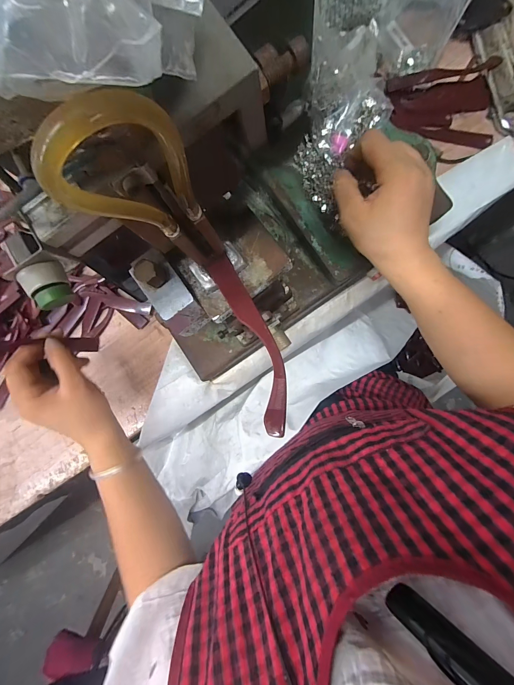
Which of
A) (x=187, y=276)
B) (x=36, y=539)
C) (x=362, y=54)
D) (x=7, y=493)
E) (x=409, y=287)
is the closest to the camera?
(x=187, y=276)

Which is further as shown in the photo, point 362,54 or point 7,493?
point 7,493

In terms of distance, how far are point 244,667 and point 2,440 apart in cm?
54.0

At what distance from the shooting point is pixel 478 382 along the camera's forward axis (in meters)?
0.322

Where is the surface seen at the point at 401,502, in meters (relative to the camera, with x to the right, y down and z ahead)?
(0.099, 0.110, 0.206)

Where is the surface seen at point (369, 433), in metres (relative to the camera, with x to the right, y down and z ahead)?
(0.105, 0.084, 0.279)

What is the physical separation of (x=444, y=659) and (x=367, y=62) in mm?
634

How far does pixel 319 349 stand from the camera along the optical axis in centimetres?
56.5

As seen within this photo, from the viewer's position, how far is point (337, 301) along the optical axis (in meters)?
0.434

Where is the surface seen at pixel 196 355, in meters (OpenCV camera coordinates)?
(-0.083, 0.018, 0.409)

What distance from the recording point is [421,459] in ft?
0.746

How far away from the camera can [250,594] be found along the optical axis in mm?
226

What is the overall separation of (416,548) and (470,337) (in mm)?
227

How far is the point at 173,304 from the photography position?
0.809ft

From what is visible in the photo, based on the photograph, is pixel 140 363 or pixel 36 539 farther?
pixel 36 539

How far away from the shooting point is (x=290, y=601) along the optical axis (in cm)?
20.4

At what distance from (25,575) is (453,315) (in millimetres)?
2344

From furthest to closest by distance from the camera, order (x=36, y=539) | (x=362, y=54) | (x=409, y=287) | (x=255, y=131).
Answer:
(x=36, y=539) → (x=362, y=54) → (x=409, y=287) → (x=255, y=131)

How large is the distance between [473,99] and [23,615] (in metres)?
2.743

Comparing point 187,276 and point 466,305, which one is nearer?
point 187,276

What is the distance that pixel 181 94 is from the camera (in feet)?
0.440

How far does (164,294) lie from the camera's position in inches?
9.80

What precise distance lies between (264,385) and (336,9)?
1.888 feet
